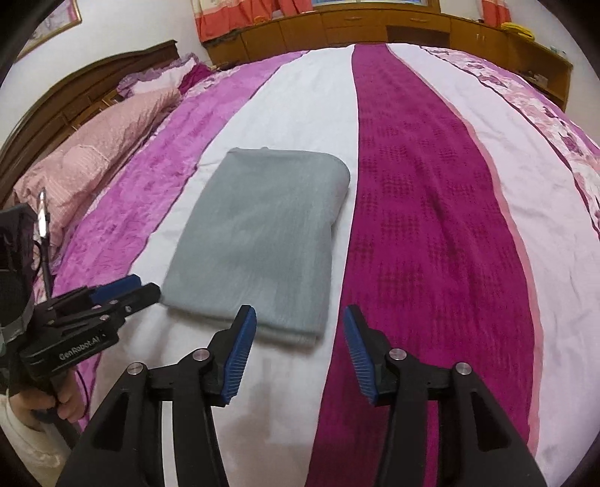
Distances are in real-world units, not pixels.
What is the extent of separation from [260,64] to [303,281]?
49.86 inches

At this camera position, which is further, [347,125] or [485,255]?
[347,125]

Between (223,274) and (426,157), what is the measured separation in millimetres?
254

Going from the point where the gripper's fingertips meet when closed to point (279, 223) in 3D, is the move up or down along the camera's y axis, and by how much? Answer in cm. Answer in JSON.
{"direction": "up", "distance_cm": 5.9}

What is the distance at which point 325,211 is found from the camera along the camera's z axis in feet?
0.58

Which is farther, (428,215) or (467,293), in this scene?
(428,215)

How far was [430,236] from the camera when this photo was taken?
0.18m

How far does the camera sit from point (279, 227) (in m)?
0.18

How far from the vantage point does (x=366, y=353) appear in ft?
0.26

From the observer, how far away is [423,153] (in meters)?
0.23

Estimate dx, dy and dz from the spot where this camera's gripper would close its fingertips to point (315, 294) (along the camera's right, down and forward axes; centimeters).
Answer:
(0.9, -0.8, 2.1)

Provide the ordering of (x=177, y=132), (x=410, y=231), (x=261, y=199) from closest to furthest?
1. (x=410, y=231)
2. (x=261, y=199)
3. (x=177, y=132)

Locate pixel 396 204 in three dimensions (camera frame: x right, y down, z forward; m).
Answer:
(0.094, -0.046, 0.208)

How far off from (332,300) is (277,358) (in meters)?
0.06

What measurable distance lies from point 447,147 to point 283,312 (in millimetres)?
276

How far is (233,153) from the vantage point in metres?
0.25

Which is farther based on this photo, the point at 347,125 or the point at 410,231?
the point at 347,125

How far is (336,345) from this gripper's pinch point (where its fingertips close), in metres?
0.05

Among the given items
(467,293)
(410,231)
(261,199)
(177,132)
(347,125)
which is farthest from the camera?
(177,132)

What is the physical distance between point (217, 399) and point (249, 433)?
103 mm

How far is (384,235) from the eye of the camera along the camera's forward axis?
19.2 centimetres

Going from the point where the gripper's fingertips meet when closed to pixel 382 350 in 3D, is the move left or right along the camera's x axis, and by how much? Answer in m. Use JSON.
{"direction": "right", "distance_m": 0.031}

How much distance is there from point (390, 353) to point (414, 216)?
0.512 ft

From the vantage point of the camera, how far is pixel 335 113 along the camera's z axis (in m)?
0.34

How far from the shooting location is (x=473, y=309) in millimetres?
134

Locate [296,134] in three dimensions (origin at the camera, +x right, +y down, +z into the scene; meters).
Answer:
(-0.005, -0.182, 0.324)

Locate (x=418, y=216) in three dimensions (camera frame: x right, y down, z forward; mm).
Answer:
(109, -33, 192)
